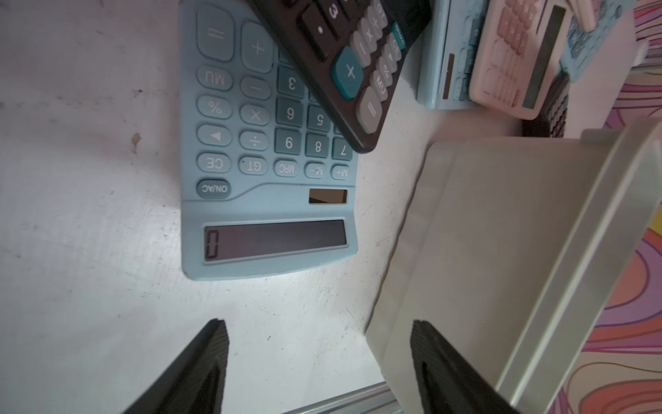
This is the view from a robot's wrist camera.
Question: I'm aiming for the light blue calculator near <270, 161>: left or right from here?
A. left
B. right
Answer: A. left

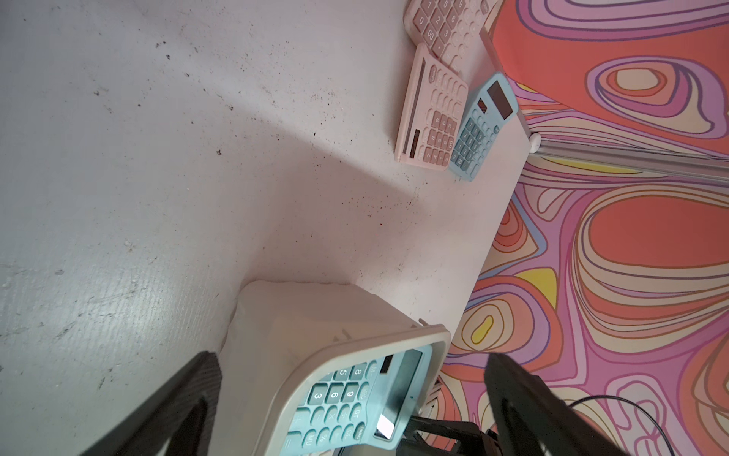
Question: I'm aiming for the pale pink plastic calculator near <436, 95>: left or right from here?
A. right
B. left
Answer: A. right

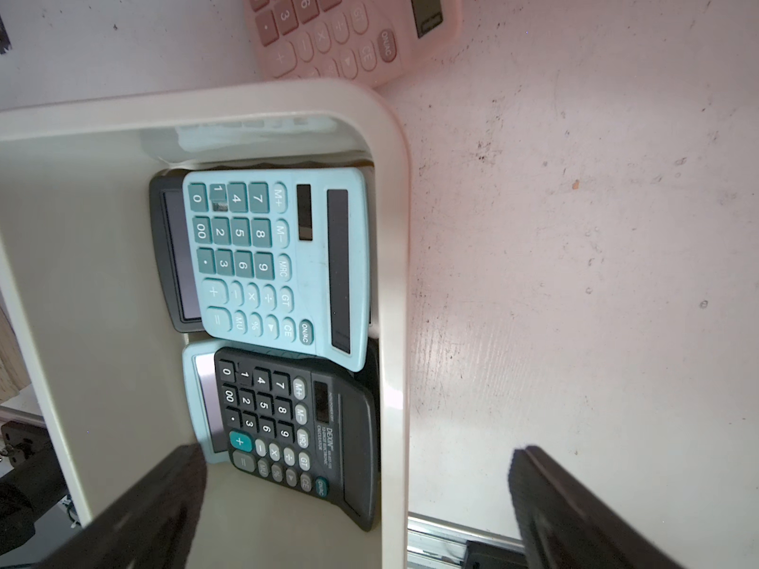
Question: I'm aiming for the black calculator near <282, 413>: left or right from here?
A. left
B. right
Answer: A. left

